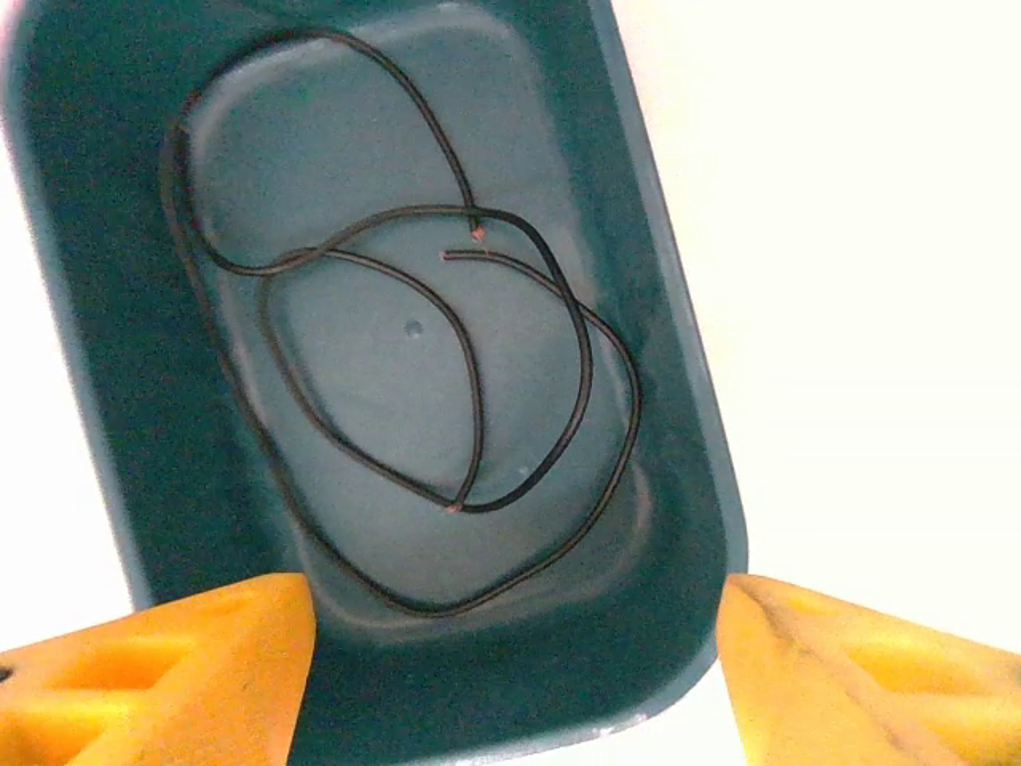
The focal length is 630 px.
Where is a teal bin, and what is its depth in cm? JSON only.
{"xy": [307, 142], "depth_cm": 22.5}
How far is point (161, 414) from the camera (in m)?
0.190
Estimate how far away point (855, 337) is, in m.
0.214
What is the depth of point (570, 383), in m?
0.220
